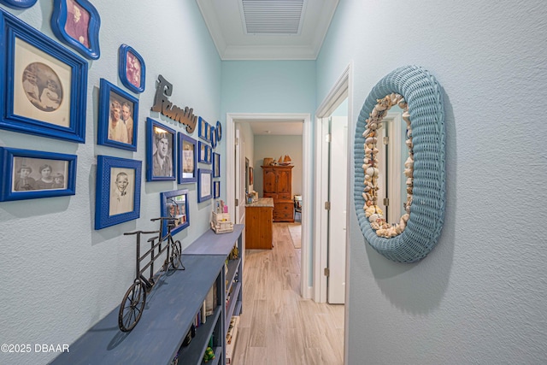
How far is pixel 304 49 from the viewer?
2.38 m

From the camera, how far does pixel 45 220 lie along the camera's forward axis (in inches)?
22.6

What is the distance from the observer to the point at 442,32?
0.66 metres

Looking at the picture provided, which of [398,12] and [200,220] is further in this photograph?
[200,220]

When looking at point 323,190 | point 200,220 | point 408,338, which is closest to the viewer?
point 408,338

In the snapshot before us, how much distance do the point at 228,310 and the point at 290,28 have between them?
8.17 ft

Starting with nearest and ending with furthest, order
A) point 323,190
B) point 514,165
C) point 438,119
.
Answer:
point 514,165 → point 438,119 → point 323,190

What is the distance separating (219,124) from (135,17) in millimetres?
1394

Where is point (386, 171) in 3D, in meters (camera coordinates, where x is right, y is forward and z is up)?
(0.52, 1.03, 0.05)

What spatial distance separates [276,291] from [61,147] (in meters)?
2.55

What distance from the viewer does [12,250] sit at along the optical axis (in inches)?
19.8

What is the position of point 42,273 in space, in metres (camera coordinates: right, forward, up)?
(-0.58, 0.57, -0.23)

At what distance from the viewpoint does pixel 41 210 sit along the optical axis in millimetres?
565

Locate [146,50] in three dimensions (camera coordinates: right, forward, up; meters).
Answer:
(-0.58, 1.03, 0.60)

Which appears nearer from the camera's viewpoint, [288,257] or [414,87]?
[414,87]

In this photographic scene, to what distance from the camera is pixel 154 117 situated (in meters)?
1.10

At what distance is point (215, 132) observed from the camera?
220cm

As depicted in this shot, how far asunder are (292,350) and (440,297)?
5.06 ft

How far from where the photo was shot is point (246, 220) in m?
4.34

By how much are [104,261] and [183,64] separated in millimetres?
1217

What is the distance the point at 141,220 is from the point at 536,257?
1.21 m

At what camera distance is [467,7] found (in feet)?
1.88

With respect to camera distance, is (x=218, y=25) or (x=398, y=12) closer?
(x=398, y=12)
